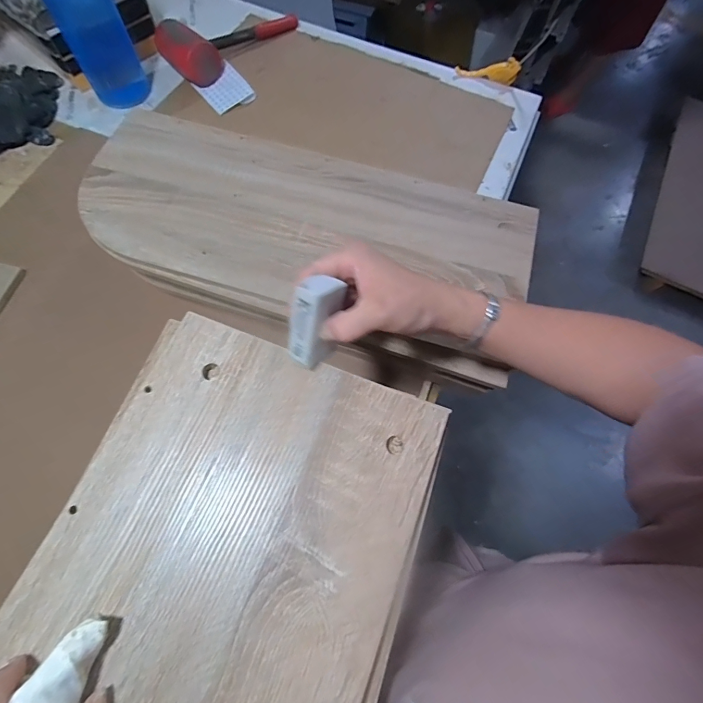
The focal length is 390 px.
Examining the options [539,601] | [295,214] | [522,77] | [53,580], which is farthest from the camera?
[522,77]

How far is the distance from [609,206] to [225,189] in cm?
218.8

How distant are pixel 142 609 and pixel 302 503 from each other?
12.0 cm

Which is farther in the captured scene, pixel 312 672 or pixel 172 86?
pixel 172 86

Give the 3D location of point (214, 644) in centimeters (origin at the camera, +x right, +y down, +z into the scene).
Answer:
(-8.9, 18.9, 25.1)

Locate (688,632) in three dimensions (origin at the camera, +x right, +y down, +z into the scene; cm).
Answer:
(14.9, 12.4, 17.1)

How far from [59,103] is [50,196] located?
0.918 feet

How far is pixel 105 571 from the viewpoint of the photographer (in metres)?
0.261

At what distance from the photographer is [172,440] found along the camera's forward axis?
0.296 meters

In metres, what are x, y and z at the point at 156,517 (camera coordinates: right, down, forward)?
(-0.138, 0.118, 0.275)

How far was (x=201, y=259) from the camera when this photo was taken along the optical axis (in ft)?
1.562

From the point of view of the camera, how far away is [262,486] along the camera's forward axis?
28.8 centimetres

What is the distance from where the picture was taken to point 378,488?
0.288m

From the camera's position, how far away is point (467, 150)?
2.509 feet

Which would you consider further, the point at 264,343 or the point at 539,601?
the point at 264,343

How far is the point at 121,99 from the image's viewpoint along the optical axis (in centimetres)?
76.2

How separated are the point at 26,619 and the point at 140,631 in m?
0.073

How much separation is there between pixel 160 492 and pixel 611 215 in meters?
2.384

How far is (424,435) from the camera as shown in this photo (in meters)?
0.303

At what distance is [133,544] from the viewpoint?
0.268m

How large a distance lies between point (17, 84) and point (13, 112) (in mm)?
74

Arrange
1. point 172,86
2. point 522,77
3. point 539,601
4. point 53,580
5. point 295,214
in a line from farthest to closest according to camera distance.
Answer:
1. point 522,77
2. point 172,86
3. point 295,214
4. point 53,580
5. point 539,601

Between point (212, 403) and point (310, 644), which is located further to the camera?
point (212, 403)
